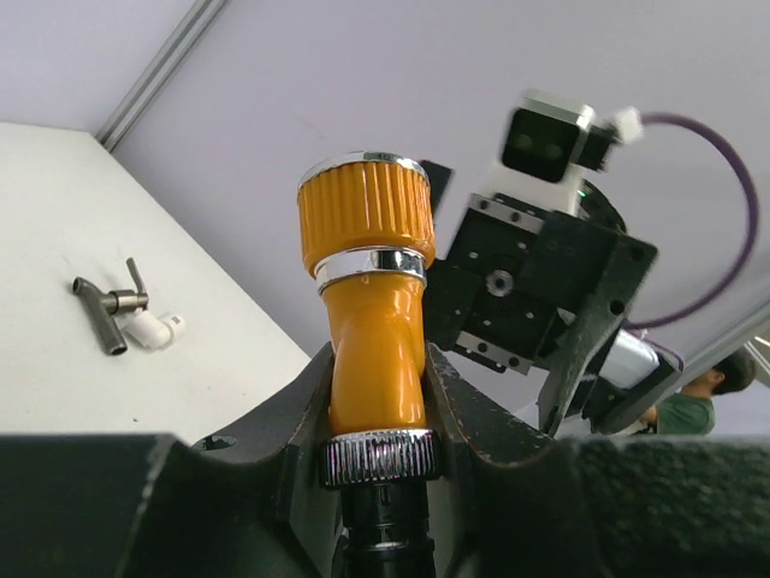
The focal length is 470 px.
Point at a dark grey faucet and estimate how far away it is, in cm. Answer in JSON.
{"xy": [102, 306], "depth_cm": 54.5}
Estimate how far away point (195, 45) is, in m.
0.811
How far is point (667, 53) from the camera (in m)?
0.711
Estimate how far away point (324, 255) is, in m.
0.122
